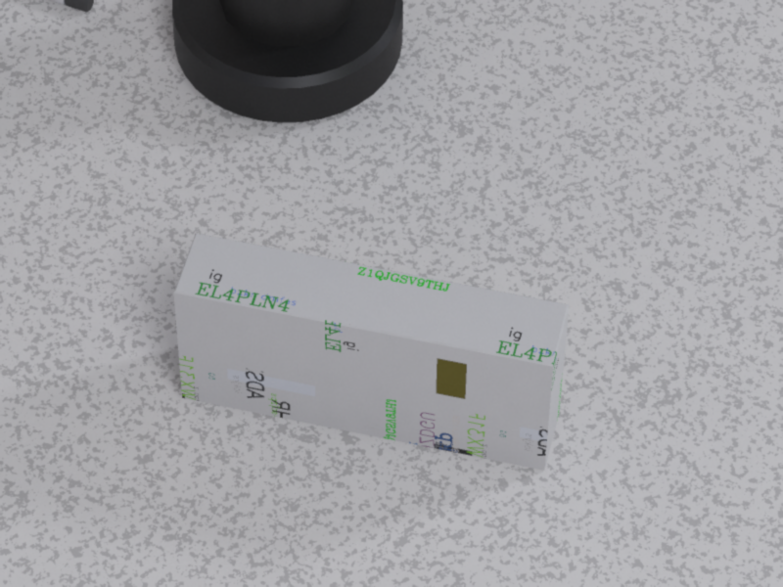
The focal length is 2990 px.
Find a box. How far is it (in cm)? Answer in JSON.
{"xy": [370, 350], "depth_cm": 139.7}
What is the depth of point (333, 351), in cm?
140.5
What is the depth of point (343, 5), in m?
1.562
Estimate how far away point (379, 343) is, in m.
1.392
